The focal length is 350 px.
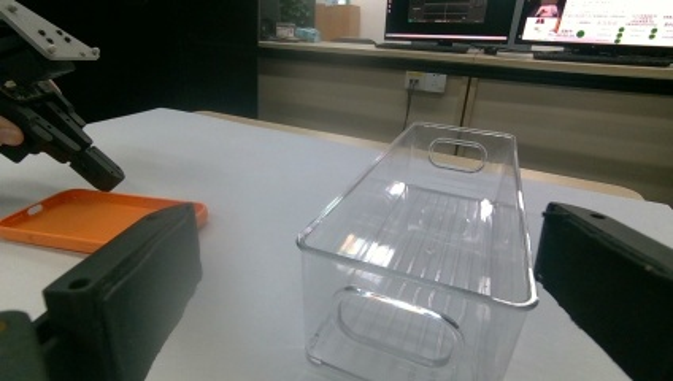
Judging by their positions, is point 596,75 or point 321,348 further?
point 596,75

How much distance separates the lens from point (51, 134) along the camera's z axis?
0.953 ft

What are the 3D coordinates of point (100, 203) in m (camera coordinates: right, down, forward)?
(-0.225, 0.014, 0.328)

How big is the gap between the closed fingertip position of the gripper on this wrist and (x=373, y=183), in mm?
145

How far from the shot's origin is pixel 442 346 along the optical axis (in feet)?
0.470

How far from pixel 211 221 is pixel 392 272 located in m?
0.217

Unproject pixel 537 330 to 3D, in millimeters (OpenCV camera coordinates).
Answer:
(126, 88, 214)

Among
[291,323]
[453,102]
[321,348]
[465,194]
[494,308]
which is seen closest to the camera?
[494,308]

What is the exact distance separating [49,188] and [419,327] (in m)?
0.398

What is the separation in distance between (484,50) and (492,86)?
0.286 m

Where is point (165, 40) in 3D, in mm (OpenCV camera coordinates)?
(-710, -624, 1432)

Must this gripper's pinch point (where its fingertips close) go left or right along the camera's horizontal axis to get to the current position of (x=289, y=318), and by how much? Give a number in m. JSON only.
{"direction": "left", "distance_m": 0.037}

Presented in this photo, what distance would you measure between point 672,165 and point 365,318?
1.619 m

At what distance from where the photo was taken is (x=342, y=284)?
0.151 m

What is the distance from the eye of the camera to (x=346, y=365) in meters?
0.174

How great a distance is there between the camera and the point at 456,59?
1373 millimetres

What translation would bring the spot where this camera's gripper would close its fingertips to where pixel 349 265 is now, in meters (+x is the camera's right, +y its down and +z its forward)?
(-0.003, 0.025, 0.032)

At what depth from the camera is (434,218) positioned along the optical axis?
1.065ft

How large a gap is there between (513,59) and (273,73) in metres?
1.098

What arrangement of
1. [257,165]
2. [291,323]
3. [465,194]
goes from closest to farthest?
[291,323]
[465,194]
[257,165]

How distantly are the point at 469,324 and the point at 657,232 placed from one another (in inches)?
12.29

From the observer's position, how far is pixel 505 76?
1325mm

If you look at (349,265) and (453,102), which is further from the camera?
(453,102)

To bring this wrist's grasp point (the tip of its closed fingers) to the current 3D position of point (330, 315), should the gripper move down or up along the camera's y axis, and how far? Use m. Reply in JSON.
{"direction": "down", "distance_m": 0.053}

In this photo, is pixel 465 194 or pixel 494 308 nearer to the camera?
pixel 494 308

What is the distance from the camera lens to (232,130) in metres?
0.560

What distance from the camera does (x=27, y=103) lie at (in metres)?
0.288
